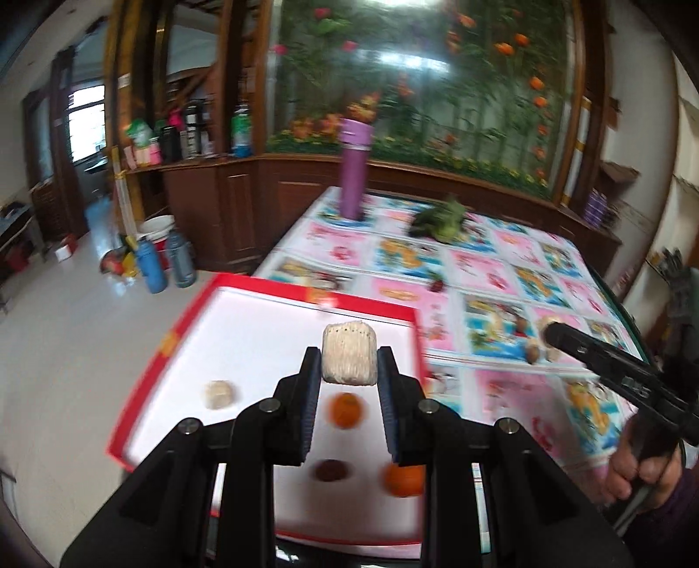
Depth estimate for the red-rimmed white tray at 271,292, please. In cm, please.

32.8 cm

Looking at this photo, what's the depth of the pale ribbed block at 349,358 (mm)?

112 mm

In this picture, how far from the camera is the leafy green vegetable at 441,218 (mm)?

487 mm

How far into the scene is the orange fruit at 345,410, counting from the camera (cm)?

20.2 cm

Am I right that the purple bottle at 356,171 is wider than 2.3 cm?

Yep

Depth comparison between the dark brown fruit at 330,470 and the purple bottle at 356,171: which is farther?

The purple bottle

